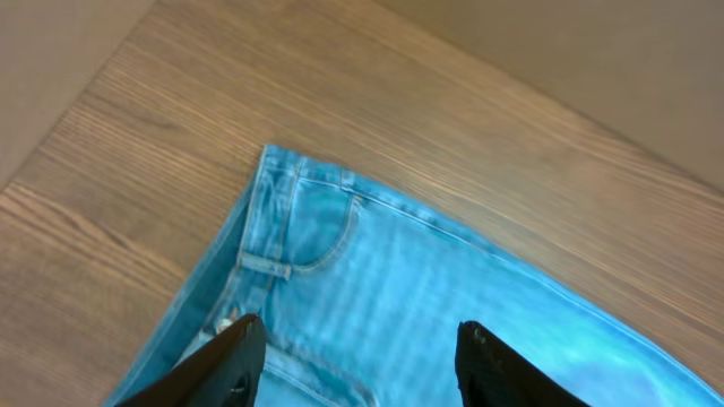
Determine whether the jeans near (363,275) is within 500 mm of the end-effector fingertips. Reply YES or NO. YES
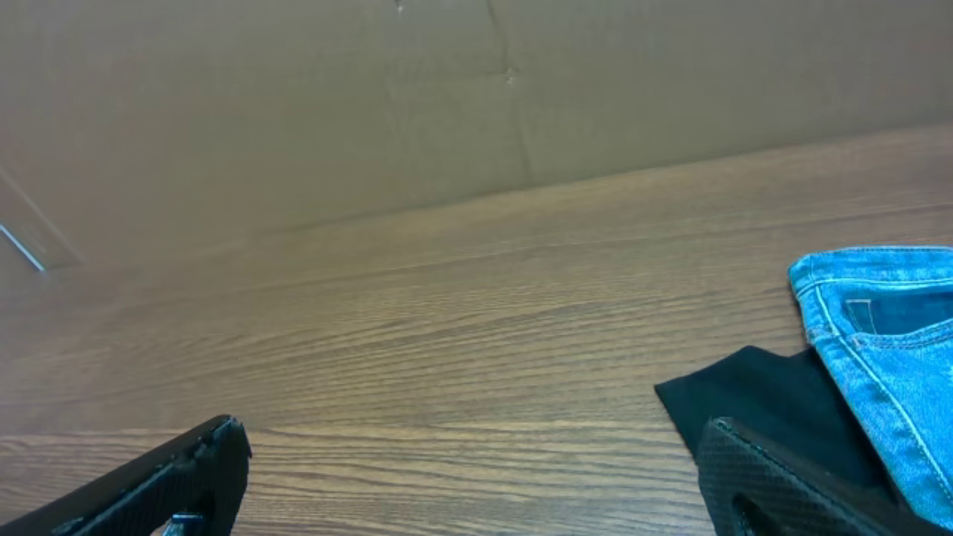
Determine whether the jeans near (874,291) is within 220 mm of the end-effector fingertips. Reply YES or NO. NO
